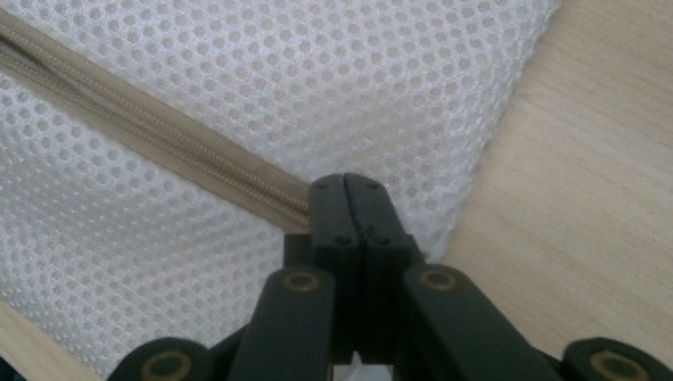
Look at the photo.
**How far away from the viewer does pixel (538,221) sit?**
0.113 metres

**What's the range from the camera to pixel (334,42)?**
0.119 metres

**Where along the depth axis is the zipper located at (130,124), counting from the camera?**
0.121 metres

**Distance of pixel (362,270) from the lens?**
0.073 metres

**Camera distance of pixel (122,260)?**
0.123 metres

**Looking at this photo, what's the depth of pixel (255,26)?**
0.122 metres

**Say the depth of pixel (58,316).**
0.124 metres

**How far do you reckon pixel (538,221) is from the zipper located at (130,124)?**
0.115 metres

